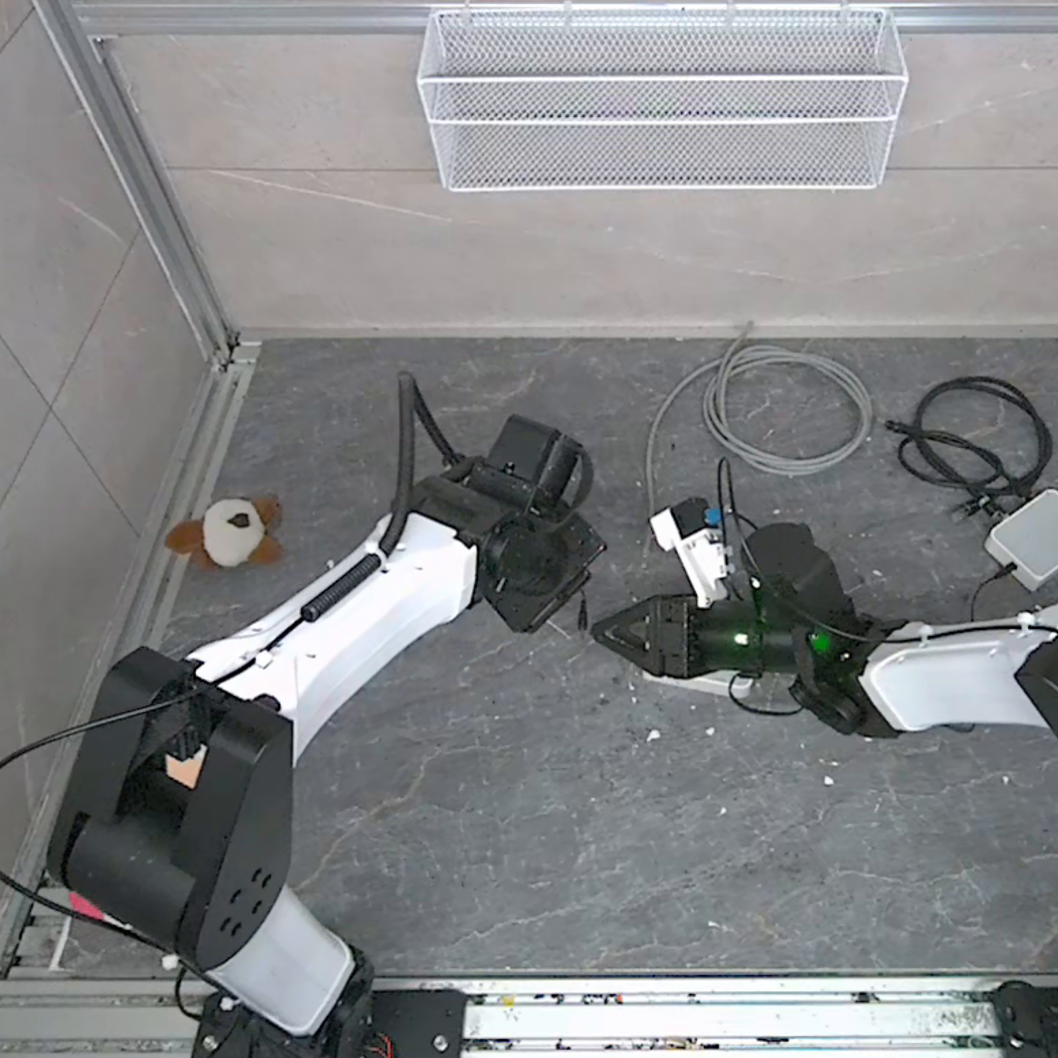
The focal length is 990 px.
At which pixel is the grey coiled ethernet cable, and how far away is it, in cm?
(778, 410), 116.1 cm
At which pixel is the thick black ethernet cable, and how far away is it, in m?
(979, 435), 1.131 m
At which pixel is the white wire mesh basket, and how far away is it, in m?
(499, 75), 0.942 m
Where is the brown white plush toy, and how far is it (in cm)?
(232, 533), 101.3 cm
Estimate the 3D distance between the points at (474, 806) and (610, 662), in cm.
17.9
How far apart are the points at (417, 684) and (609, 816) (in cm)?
22.4
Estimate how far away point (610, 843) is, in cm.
85.0
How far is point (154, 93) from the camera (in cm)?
101.6
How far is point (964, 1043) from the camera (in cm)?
75.9
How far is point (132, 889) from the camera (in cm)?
45.1
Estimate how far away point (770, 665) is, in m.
0.792
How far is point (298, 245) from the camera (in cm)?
116.7
